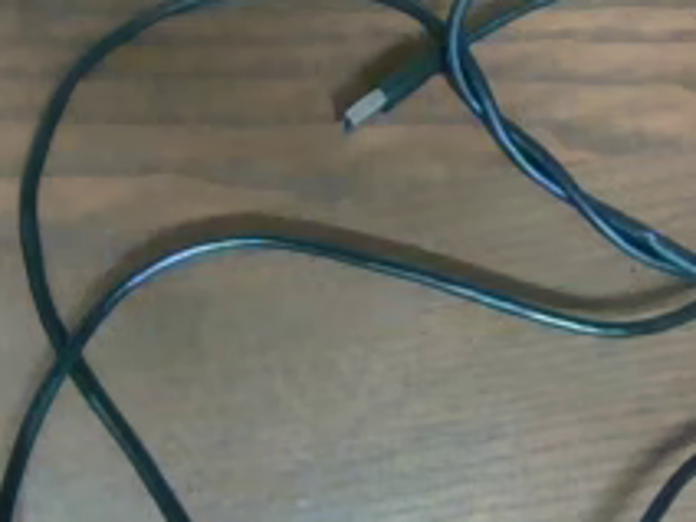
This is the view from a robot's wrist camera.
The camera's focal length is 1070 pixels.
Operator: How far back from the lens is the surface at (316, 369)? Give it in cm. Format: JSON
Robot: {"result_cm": 29.7}
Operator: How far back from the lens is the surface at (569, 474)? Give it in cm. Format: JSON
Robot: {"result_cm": 29.9}
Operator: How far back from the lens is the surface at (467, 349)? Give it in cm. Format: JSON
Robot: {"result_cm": 30.3}
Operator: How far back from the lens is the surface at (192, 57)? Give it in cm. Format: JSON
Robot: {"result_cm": 31.0}
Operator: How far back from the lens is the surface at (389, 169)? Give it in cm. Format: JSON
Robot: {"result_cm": 31.0}
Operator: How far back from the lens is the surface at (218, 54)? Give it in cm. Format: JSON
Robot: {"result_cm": 31.1}
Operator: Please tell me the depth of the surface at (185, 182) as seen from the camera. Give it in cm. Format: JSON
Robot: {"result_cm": 30.3}
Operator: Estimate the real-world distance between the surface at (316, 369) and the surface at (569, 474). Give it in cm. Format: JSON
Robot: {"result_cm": 7.8}
